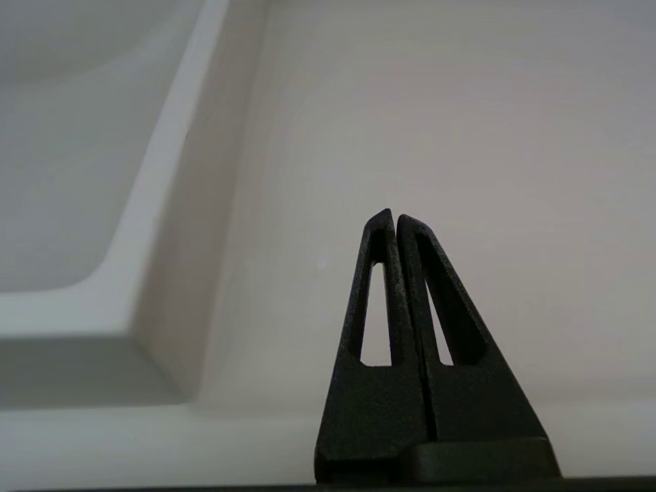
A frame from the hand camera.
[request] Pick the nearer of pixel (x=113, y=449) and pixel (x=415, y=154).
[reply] Pixel (x=113, y=449)
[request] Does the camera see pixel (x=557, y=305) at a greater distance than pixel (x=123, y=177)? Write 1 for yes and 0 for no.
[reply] 0
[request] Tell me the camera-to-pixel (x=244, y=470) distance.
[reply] Around 0.181 metres
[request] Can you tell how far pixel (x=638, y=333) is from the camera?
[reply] Around 0.196 metres
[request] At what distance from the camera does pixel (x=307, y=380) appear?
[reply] Around 0.201 metres
